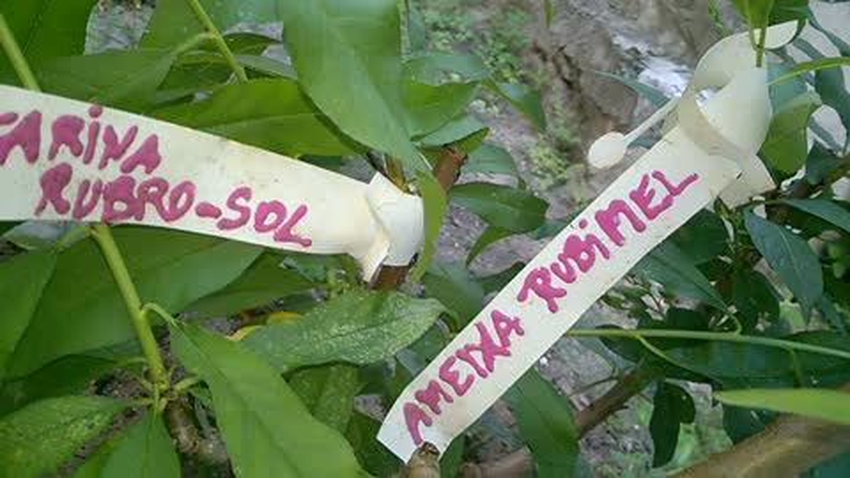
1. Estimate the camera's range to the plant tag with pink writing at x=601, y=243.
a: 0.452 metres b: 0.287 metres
a
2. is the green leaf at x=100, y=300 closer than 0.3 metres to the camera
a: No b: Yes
a
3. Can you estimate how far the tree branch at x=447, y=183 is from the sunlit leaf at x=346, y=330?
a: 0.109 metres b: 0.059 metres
b
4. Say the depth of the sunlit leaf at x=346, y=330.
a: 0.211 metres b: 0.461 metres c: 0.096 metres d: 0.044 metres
b
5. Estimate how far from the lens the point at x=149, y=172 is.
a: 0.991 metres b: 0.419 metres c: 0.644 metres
b
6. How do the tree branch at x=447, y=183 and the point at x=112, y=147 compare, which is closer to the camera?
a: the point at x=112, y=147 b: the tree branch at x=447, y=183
a
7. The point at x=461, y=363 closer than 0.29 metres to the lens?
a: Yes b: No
b
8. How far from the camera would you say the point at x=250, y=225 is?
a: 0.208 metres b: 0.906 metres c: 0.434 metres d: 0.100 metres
c
